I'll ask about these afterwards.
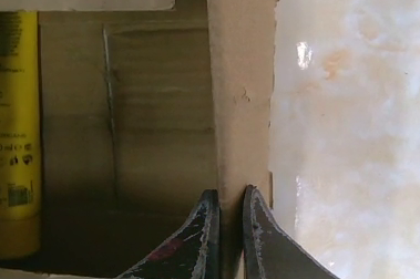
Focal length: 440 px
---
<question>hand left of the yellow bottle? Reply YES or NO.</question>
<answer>NO.</answer>
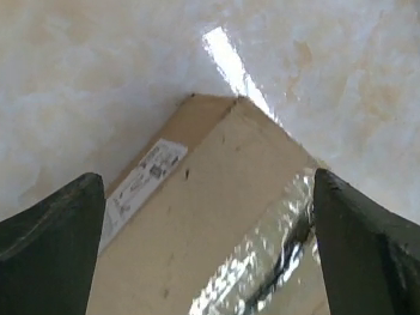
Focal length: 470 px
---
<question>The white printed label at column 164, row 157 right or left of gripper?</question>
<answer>Left.</answer>
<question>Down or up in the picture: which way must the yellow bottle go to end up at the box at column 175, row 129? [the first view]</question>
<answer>Down.</answer>
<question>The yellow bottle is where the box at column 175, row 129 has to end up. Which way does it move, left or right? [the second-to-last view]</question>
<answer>Left.</answer>
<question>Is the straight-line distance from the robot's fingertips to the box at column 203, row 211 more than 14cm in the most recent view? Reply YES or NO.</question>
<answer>NO.</answer>
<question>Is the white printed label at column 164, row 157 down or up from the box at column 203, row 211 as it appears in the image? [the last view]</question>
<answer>Up.</answer>
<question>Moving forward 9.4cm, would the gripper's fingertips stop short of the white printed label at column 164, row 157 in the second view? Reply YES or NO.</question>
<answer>NO.</answer>
